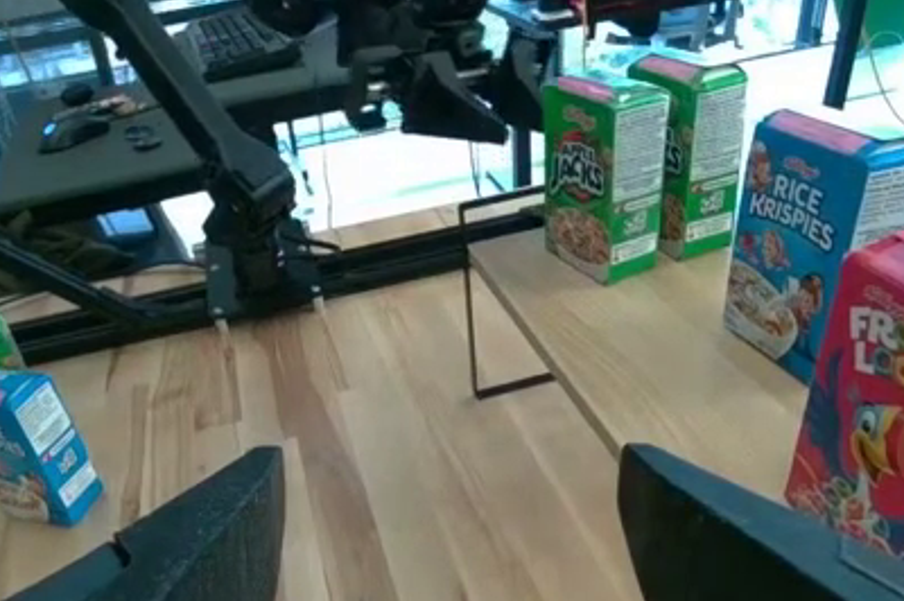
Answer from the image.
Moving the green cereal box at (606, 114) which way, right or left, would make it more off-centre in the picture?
right
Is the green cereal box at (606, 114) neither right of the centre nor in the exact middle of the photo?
no
